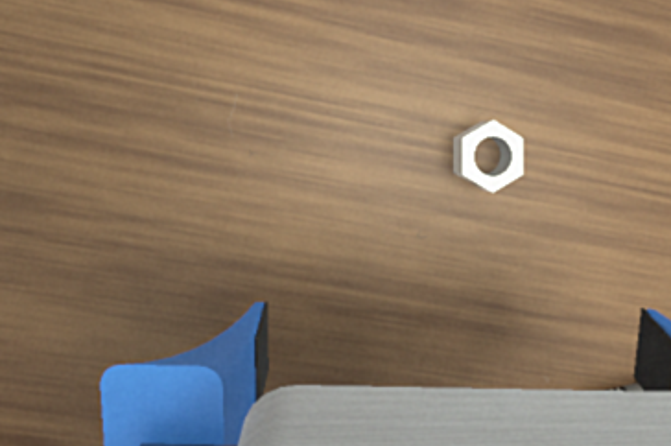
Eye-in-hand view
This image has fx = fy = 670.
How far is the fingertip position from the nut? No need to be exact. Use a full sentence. From the fingertips, the distance to the nut comes to 5 cm.
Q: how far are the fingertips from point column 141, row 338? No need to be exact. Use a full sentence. Measured at the fingertips, my distance to point column 141, row 338 is 8 cm.
